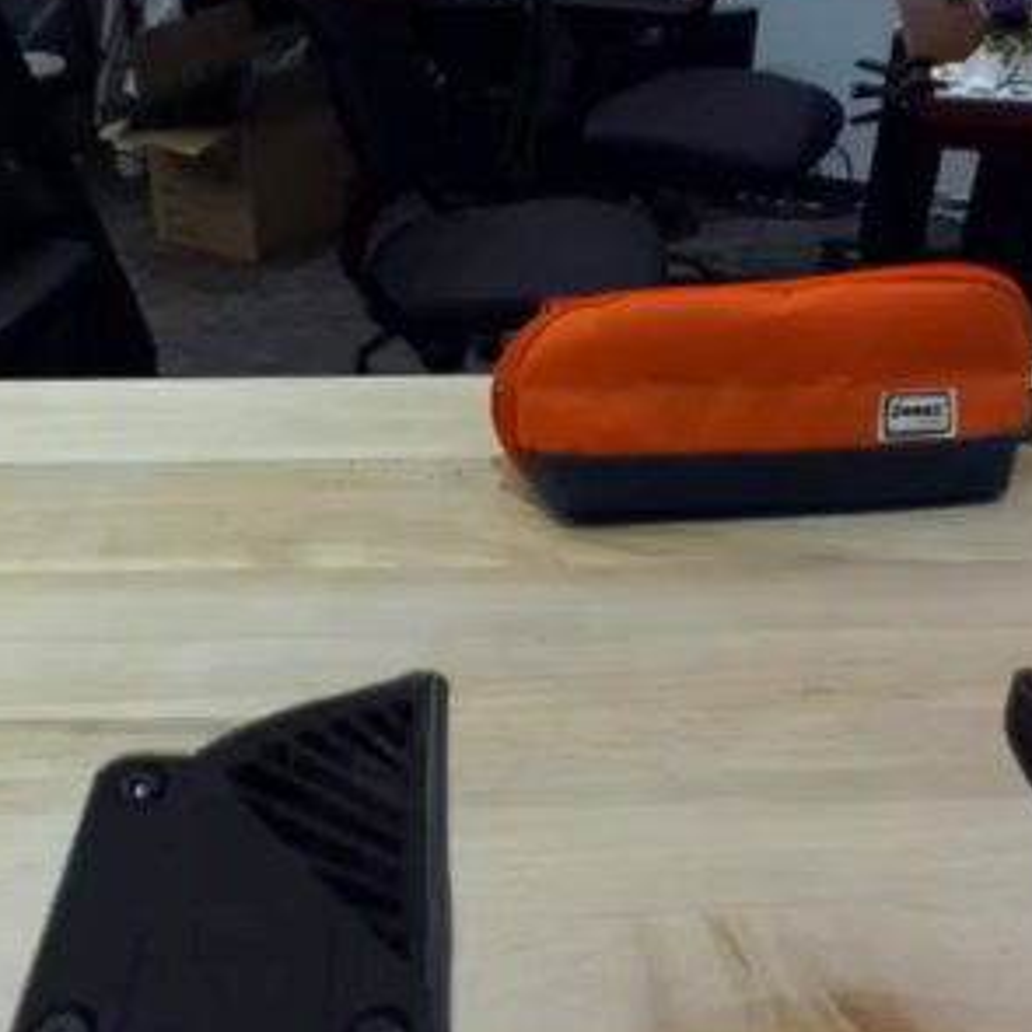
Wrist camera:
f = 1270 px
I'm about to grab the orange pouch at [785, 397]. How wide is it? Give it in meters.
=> About 0.099 m, judging by the image.
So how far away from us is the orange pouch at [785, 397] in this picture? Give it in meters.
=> Close to 0.531 m.
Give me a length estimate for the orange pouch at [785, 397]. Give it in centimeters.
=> 23.4 cm, roughly.
